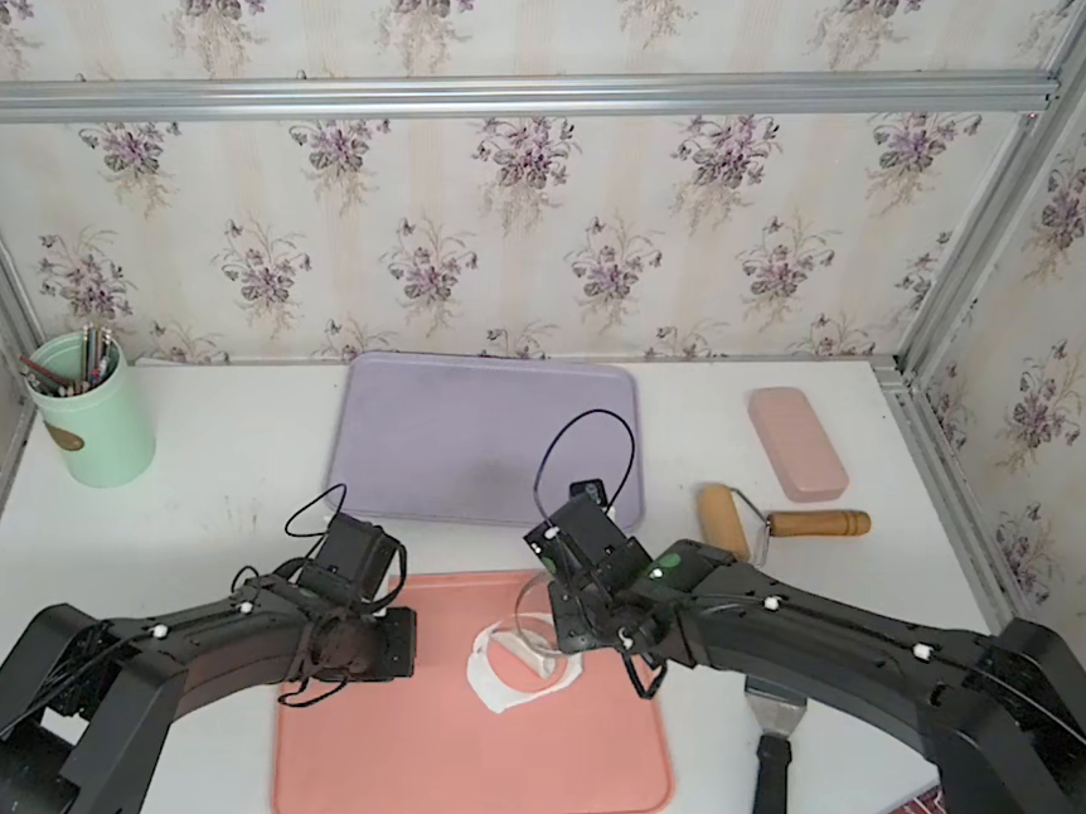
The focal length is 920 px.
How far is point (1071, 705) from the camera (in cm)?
46.9
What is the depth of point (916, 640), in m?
0.515
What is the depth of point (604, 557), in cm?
69.6
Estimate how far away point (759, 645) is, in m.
0.573
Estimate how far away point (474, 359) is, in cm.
125.0
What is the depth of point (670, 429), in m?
1.155
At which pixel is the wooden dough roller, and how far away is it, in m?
(781, 521), 1.040 m
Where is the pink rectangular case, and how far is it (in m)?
(805, 460), 1.108 m
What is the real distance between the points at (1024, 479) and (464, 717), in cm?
71.2
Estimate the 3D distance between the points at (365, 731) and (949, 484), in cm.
78.4
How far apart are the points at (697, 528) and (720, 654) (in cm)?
47.7
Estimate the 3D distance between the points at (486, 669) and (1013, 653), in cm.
54.4
